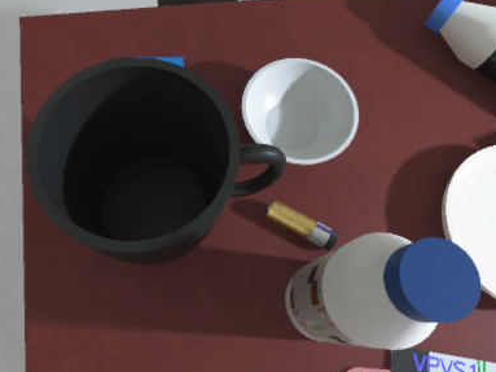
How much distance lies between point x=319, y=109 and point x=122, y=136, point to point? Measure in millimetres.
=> Approximately 150 mm
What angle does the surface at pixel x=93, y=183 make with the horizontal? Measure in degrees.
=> Approximately 82 degrees
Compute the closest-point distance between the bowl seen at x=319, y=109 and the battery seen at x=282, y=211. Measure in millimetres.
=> Approximately 27 mm
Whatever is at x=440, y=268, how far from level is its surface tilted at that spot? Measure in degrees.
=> Approximately 0 degrees
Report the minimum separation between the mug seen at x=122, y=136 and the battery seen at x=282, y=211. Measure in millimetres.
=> Approximately 18 mm
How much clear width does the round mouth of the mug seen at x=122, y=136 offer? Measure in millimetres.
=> Approximately 89 mm
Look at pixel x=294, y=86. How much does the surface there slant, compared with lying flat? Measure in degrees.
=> Approximately 50 degrees
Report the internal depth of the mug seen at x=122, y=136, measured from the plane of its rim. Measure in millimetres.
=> Approximately 100 mm
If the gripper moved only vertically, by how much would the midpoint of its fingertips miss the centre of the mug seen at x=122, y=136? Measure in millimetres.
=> Approximately 132 mm
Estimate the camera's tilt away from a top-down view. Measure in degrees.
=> Approximately 20 degrees
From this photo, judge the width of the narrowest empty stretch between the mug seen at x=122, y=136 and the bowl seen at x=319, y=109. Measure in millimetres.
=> Approximately 19 mm
